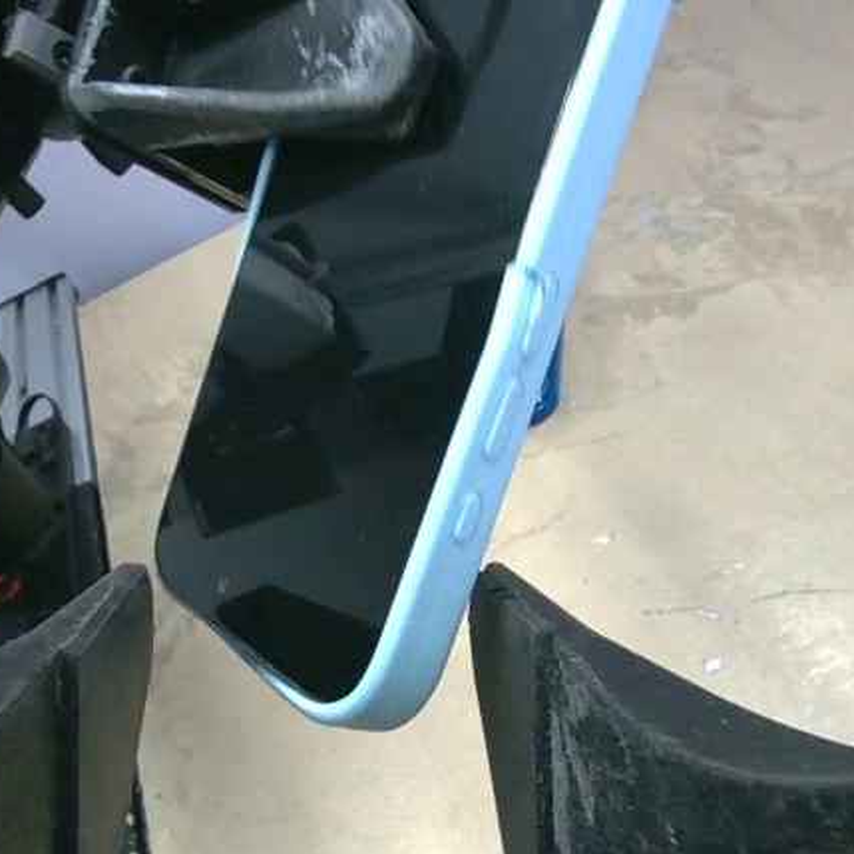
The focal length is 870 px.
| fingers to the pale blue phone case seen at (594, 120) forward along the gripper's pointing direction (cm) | 3 |
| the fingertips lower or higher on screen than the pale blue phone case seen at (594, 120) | lower |
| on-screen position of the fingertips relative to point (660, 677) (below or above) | above |
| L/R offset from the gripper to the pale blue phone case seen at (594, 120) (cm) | right 4 |
